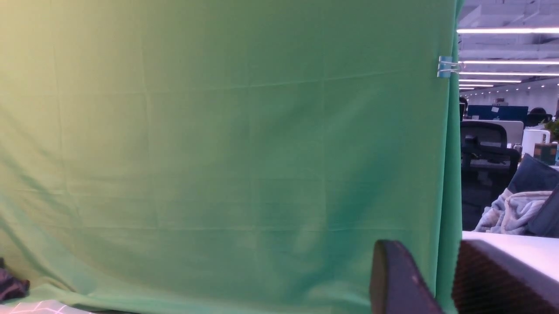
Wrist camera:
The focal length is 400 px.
Camera distance of the binder clip?
60.2 centimetres
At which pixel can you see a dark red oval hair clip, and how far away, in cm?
not in the image
